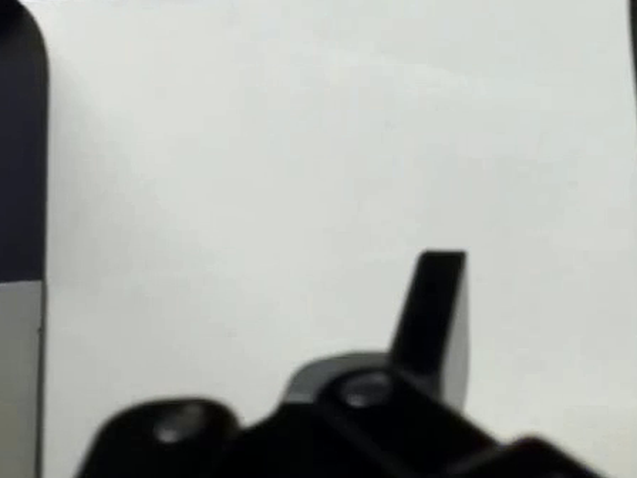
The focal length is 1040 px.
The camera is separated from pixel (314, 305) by 25.4 centimetres.
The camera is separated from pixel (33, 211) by 31.5 centimetres.
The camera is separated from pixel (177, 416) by 11.4 centimetres.
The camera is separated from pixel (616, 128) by 19.9 centimetres.
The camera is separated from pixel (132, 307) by 29.7 centimetres.
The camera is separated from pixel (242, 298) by 27.0 centimetres.
